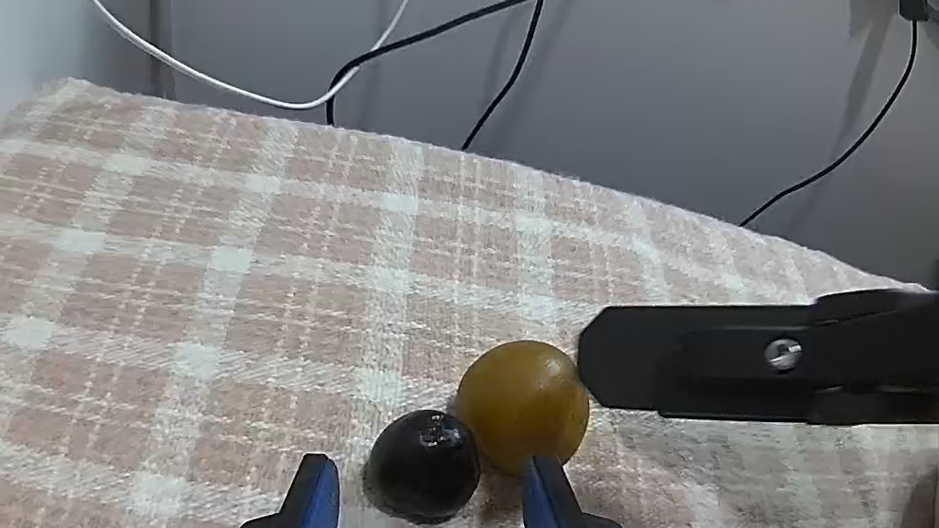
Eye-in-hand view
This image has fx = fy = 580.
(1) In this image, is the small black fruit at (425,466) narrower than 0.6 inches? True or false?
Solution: false
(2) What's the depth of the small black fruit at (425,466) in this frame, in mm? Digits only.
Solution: 123
